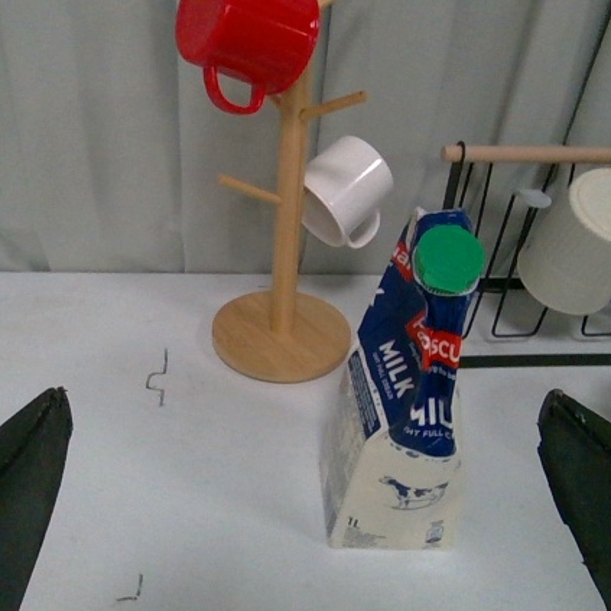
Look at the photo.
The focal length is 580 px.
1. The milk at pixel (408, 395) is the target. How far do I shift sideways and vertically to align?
right by 72 millimeters, down by 120 millimeters
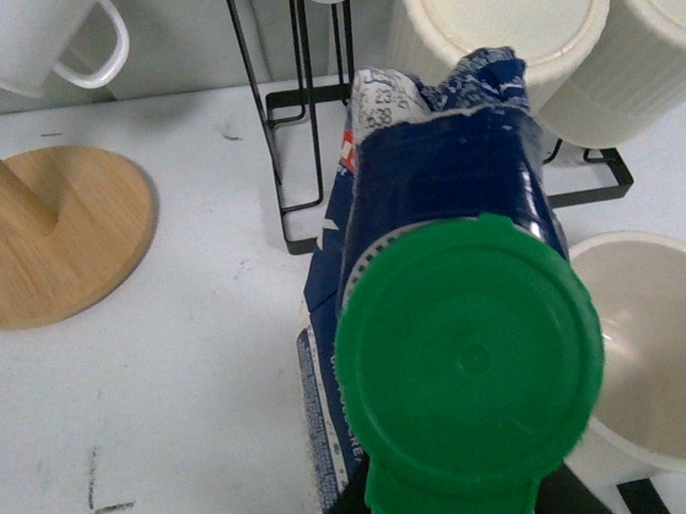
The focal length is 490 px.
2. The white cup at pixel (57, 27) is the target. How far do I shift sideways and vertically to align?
left by 149 millimeters, up by 55 millimeters
